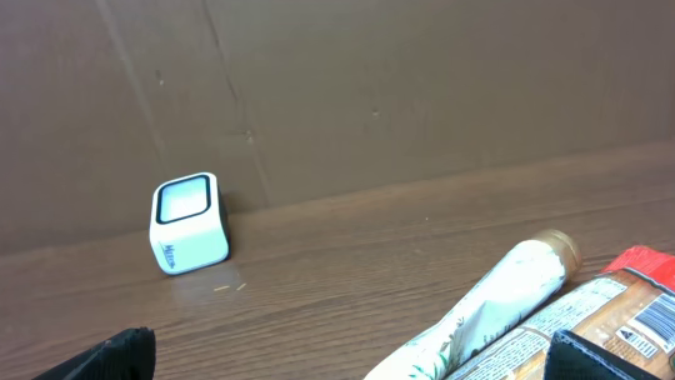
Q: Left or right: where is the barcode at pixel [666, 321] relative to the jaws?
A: right
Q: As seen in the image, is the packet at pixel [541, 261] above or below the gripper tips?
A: above
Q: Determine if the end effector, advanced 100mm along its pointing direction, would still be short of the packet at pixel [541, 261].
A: yes
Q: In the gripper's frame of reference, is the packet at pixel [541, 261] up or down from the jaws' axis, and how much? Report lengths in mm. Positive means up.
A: -110
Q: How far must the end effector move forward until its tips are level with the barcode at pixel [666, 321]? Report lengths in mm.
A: 141
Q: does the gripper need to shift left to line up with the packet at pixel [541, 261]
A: no
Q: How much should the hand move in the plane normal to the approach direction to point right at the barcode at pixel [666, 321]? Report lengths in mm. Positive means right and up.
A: 213, -113
